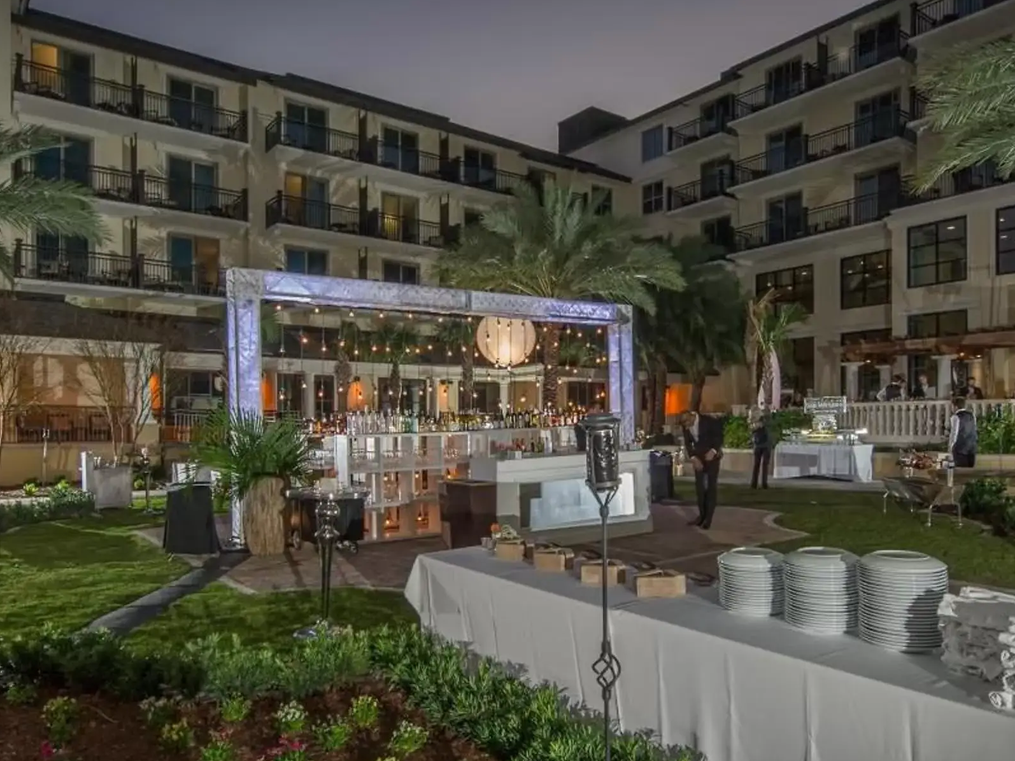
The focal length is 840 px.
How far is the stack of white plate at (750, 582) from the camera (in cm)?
401.6
